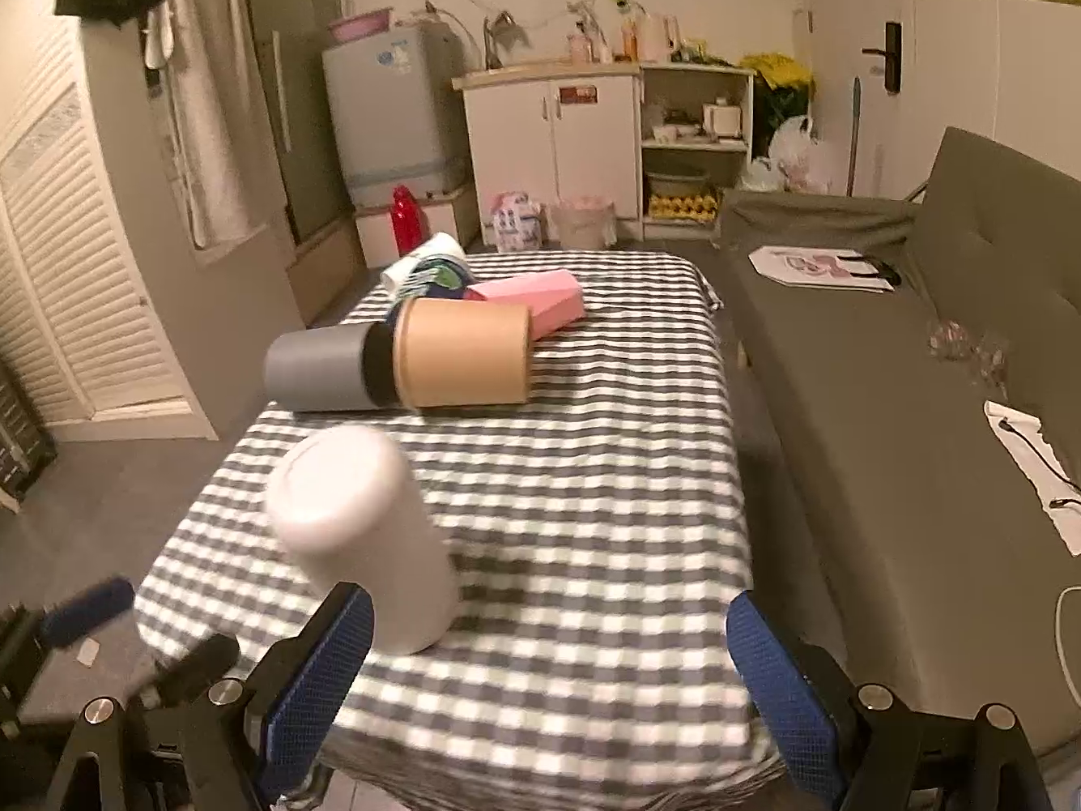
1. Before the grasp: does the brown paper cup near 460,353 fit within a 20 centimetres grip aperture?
Yep
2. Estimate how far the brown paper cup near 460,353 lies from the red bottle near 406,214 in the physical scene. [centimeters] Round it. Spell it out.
One hundred eighty-two centimetres
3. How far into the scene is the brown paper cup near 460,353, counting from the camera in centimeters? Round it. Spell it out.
Thirty-three centimetres
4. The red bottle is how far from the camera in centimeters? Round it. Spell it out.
One hundred eighty-one centimetres
